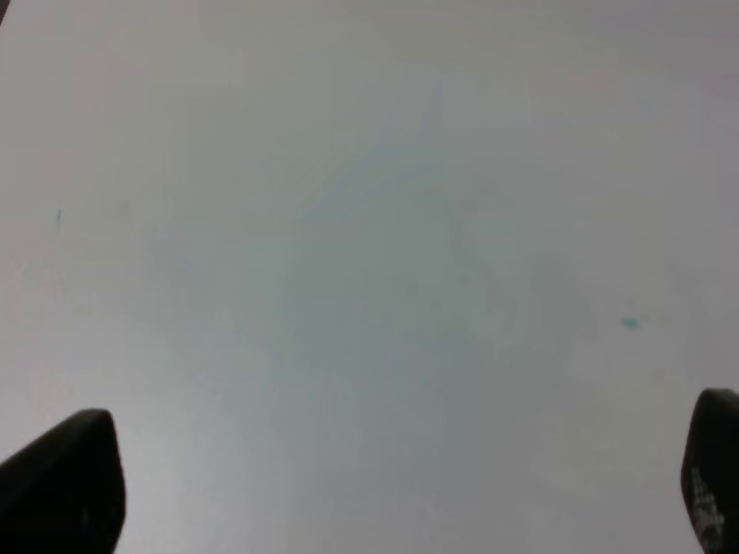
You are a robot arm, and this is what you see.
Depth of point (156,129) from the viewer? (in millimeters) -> around 477mm
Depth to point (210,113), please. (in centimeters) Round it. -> around 49cm
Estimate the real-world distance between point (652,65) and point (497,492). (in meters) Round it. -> around 0.34m
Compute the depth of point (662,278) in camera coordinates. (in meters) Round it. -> around 0.42m
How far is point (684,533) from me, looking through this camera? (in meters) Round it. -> around 0.35m
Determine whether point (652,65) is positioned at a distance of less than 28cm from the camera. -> nope
